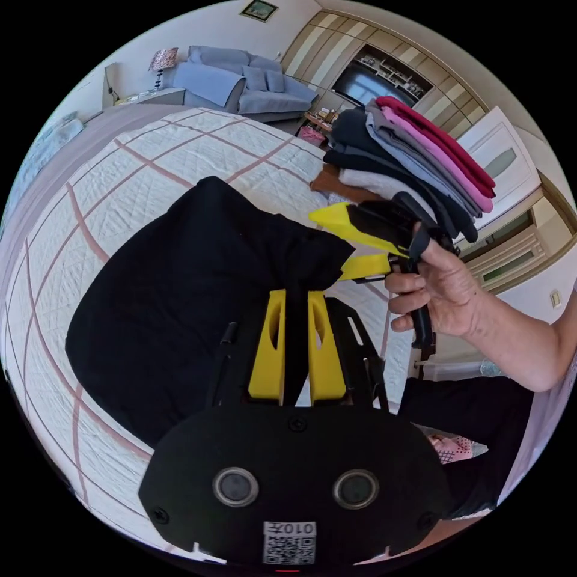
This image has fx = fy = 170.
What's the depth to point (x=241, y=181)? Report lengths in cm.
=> roughly 28 centimeters
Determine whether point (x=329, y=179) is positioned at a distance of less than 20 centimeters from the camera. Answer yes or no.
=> no
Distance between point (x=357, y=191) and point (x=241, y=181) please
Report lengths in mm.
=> roughly 239 millimeters
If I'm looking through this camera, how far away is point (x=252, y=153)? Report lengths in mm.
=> roughly 325 millimeters
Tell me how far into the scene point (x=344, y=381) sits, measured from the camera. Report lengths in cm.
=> roughly 7 centimeters
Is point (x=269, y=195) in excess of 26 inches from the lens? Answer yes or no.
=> no
